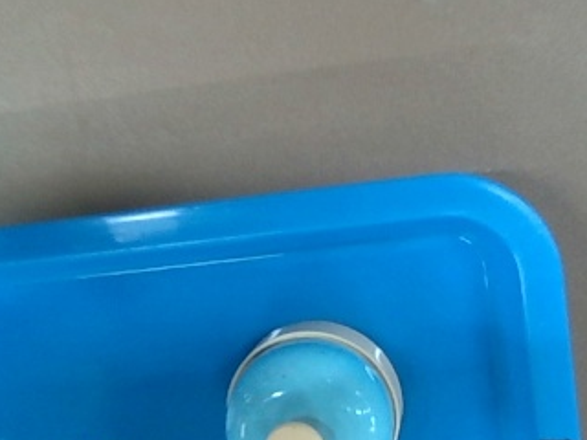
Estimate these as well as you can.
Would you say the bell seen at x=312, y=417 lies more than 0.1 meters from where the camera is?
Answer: yep
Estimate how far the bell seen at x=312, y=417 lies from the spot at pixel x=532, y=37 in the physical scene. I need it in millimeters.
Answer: 151 millimeters
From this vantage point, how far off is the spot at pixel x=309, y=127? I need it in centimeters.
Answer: 26 centimeters
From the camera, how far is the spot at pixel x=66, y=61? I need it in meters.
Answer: 0.28 meters
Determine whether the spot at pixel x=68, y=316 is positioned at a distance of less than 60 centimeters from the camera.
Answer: yep
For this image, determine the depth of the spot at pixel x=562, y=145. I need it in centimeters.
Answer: 24 centimeters
